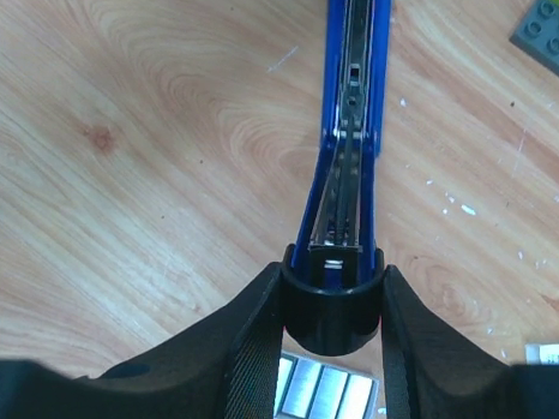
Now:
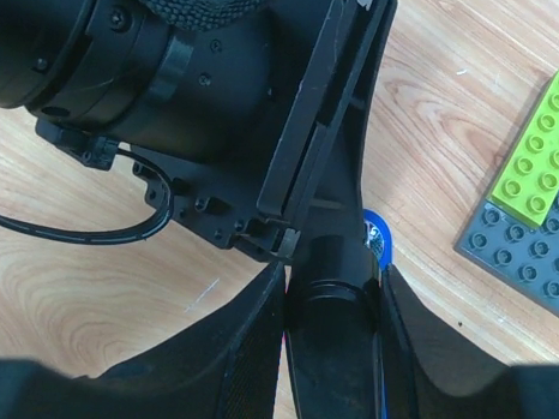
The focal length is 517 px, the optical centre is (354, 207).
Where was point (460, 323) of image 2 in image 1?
[512, 105]
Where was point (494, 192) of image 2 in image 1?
out of view
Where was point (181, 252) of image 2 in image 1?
[263, 21]
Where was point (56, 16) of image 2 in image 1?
moved
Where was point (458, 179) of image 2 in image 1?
out of view
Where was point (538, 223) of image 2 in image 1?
out of view
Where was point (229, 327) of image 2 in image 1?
on the gripper
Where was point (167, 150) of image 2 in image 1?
moved
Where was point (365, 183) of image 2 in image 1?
out of view
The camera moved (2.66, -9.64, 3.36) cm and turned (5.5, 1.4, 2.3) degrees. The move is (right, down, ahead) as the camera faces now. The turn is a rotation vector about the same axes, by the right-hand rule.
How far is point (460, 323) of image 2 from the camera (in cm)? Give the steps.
Same point in image 1: (512, 105)
Lens distortion: small
With the camera's turn undone = (512, 105) rotated by (-5.5, -1.4, -2.3) degrees = (493, 150)
Parallax in y = 150 − 323 = -173 px
Pixels from centre = 150 − 207 = -57 px
Depth = (focal length × move down − pixels from centre × move ahead) / parallax = (517 × (-9.64) − (-57) × 3.36) / (-173) = (-4983.88 − (-191.52)) / (-173) = -4792.36 / (-173) = 27.7 cm
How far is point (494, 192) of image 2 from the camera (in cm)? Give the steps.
Same point in image 1: out of view, so can't triangulate
Estimated depth ≈ 27.7 cm
